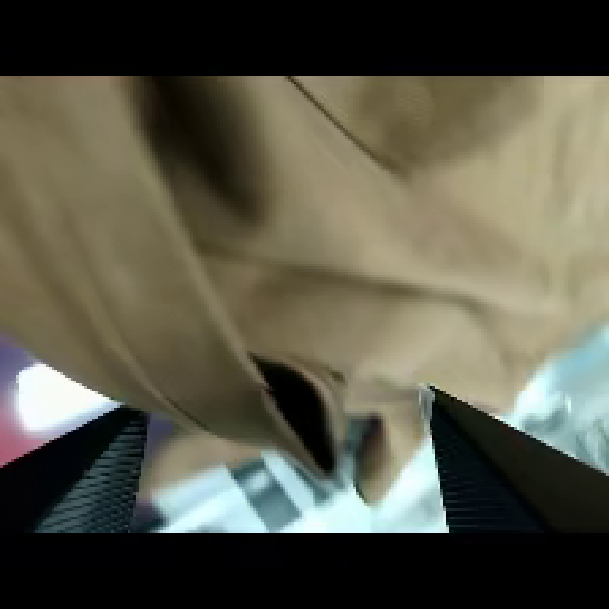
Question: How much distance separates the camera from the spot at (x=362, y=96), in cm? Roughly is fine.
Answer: Approximately 22 centimetres.

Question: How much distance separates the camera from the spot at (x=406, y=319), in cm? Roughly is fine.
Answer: Approximately 29 centimetres.

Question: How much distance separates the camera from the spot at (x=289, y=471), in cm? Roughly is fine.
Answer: Approximately 31 centimetres.

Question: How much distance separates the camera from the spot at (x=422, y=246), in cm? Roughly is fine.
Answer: Approximately 27 centimetres.

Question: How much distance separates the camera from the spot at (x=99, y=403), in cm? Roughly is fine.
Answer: Approximately 22 centimetres.

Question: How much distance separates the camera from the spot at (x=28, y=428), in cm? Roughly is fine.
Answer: Approximately 20 centimetres.

